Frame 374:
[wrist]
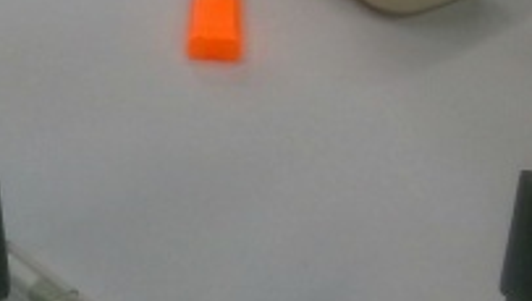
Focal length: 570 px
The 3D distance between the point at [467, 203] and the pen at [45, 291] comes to 5.7 in.
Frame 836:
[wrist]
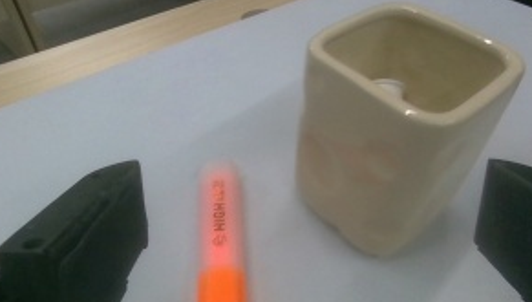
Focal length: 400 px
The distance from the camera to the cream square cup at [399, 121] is 6.1 in.
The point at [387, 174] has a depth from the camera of 6.9 in.
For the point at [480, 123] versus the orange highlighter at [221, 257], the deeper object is the orange highlighter at [221, 257].
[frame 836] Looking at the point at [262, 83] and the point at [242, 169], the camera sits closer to the point at [242, 169].
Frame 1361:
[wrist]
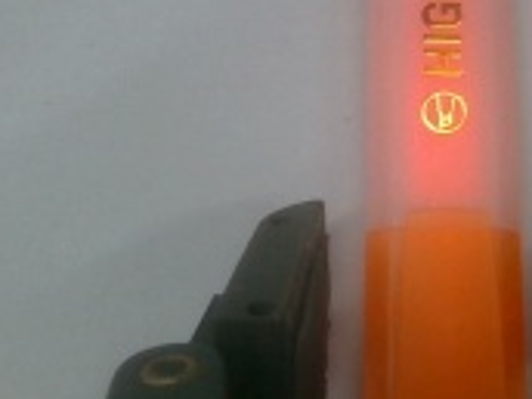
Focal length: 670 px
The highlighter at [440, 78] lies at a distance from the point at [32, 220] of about 2.8 in.
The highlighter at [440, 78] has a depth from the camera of 4.0 in.
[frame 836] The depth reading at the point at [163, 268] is 8.6 in.
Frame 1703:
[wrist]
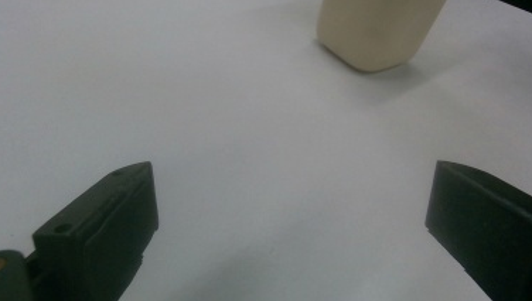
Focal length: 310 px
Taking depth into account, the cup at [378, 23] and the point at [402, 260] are 7.0 in apart.
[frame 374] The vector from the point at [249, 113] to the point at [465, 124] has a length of 3.4 in.
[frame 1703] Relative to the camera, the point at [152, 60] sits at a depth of 9.5 in.
